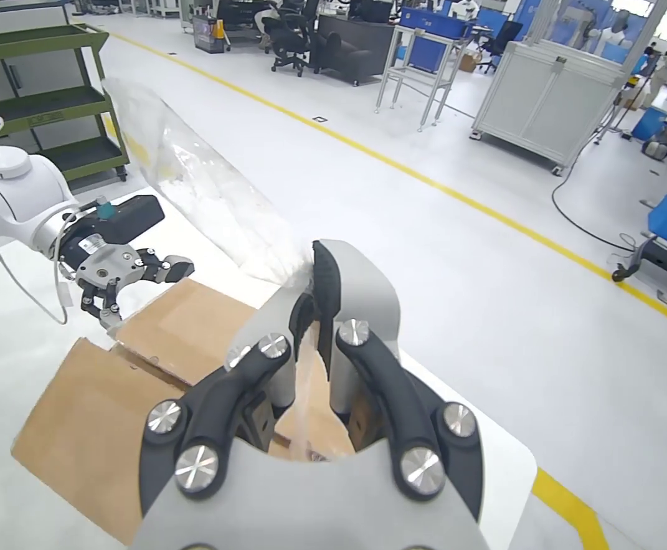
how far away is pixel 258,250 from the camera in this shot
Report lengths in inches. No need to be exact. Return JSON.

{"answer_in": 5}

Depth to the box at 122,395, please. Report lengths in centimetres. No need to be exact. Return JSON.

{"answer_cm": 27}

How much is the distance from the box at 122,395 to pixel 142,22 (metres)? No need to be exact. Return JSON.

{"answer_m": 6.56}

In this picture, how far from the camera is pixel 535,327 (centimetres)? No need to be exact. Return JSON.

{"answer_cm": 145}

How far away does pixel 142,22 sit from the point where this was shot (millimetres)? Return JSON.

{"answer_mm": 4368}

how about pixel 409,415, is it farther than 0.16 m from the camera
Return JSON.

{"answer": false}

